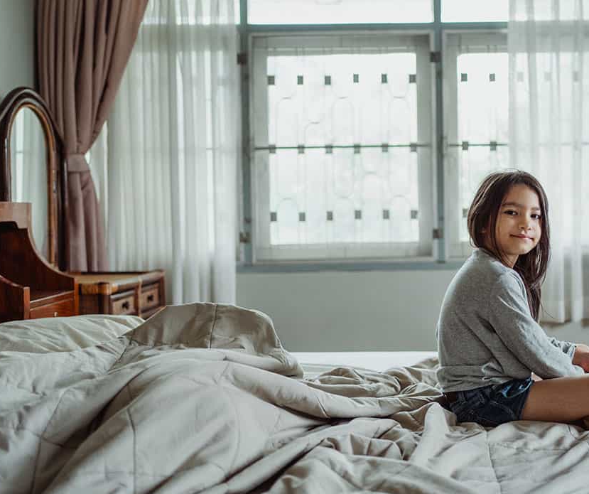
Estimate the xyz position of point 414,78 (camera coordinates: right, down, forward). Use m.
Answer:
(0.64, -0.90, 3.69)

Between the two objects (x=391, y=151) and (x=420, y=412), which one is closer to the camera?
(x=420, y=412)

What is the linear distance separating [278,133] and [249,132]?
0.15m

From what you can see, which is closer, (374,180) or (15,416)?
(15,416)

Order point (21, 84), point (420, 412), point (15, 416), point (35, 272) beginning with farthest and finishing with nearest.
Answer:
point (21, 84), point (35, 272), point (420, 412), point (15, 416)

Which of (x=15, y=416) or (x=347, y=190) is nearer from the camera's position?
(x=15, y=416)

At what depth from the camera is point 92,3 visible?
11.2 ft

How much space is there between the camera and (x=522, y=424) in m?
1.46

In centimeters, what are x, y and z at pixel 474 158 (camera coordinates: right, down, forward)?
(96, -47, 371)

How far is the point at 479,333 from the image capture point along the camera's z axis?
1633 millimetres

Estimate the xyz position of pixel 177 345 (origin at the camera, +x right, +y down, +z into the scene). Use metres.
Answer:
(-0.26, 0.22, 1.52)

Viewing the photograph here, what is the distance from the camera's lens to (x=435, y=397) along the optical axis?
1619 mm

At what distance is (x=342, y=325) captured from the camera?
145 inches

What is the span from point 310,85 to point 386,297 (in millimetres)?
1194

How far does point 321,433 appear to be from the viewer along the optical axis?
121cm

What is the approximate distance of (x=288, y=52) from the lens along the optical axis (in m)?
3.68

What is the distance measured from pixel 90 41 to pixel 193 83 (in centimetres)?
54

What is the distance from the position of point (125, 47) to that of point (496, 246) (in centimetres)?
238

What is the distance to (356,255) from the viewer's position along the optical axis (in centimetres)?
373

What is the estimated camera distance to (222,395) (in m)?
1.09

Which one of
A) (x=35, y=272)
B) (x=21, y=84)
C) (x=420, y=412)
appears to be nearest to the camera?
(x=420, y=412)

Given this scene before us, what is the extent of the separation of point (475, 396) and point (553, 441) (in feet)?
0.83

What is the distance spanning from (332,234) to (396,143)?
0.59m
